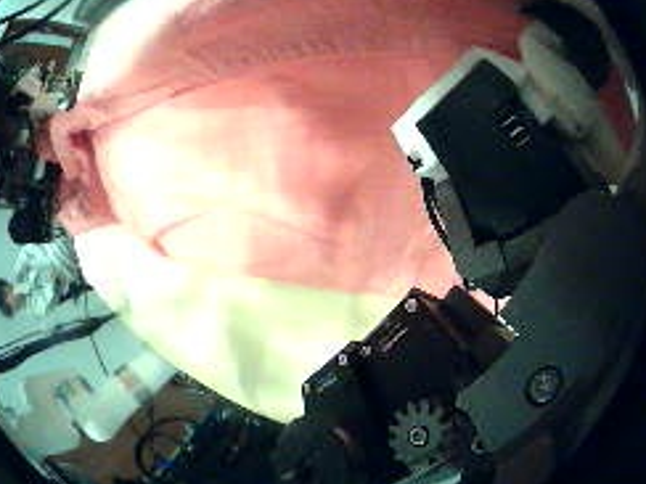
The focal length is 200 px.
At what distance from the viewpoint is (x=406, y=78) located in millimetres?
123

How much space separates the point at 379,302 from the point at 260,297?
0.124 m

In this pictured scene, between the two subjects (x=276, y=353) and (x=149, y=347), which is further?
(x=149, y=347)

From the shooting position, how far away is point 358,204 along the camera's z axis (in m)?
0.165

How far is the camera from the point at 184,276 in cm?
22.8

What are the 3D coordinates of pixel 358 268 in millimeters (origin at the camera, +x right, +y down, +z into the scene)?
(32, 24, 183)

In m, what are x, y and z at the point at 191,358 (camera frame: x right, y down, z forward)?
(-0.227, 0.224, 0.293)

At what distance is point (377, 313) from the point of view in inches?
7.69

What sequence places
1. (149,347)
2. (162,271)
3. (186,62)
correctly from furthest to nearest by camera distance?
1. (149,347)
2. (162,271)
3. (186,62)

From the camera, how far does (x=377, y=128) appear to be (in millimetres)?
142

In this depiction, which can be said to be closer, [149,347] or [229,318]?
[229,318]

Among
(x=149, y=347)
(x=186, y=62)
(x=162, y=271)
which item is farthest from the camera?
(x=149, y=347)

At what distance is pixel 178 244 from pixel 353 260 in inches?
8.25

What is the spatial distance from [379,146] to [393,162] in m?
0.017

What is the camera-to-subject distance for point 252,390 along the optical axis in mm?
283

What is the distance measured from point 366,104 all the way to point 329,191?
79 millimetres

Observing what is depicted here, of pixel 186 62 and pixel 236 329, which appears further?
pixel 236 329

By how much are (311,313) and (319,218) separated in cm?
10.2

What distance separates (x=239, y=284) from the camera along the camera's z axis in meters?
0.212

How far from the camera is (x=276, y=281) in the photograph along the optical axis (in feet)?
0.664

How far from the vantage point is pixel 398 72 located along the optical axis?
0.122 metres

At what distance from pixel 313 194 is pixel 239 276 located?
0.123m

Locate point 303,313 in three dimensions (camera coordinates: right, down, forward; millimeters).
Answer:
(-20, 76, 209)
